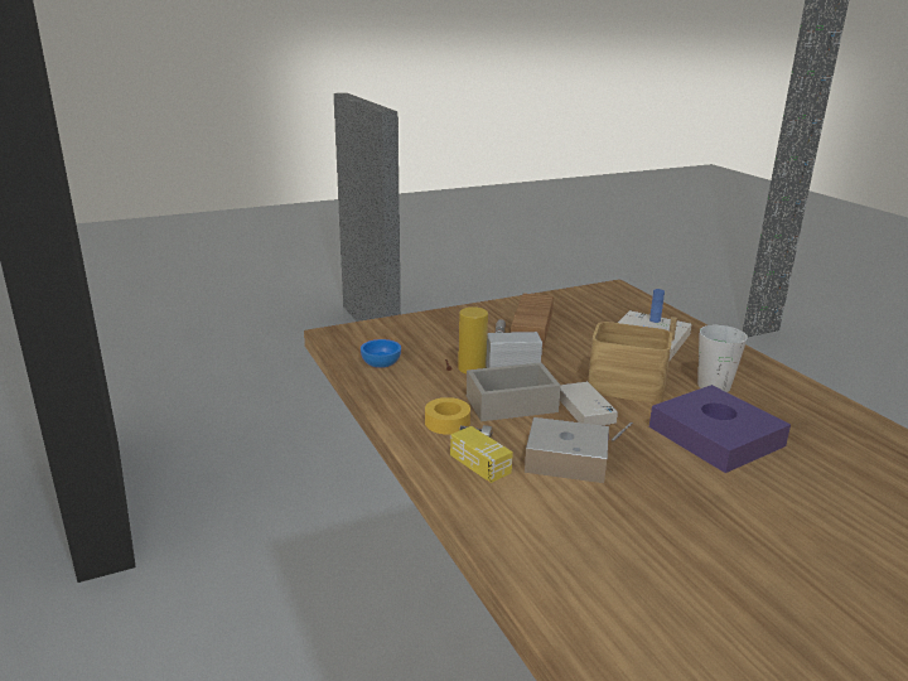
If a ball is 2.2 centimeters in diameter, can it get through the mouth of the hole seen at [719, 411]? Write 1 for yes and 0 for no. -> 1
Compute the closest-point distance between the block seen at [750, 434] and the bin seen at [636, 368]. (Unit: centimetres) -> 3.6 centimeters.
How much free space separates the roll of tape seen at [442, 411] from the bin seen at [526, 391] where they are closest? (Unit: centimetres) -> 1.2 centimeters.
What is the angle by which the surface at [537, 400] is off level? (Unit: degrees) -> 90°.
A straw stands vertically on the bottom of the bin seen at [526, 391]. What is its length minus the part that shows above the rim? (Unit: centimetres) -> 3.1 centimeters.
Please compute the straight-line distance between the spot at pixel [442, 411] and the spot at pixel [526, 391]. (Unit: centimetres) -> 10.4 centimeters.
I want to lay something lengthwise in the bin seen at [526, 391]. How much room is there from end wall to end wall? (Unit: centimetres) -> 8.7 centimeters.
